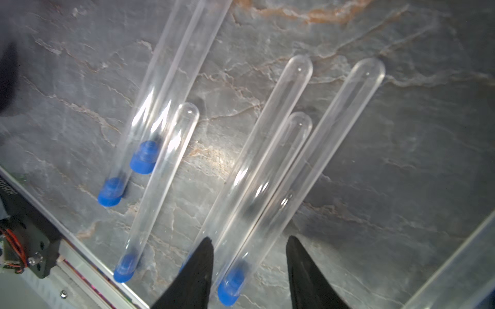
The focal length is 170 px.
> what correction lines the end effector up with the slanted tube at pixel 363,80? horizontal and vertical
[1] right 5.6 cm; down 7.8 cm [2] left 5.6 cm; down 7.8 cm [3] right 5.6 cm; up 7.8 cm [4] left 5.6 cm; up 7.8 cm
3
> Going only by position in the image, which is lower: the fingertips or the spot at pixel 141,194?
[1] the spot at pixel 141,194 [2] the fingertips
2
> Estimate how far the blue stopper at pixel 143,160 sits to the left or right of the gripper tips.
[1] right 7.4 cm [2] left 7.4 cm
2
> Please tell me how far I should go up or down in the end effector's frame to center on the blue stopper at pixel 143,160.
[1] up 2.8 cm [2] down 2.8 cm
1
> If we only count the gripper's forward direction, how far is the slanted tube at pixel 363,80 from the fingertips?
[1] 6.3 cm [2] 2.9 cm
2
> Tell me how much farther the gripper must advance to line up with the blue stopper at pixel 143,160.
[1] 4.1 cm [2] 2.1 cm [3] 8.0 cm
1
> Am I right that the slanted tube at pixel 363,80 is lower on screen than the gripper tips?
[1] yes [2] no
2
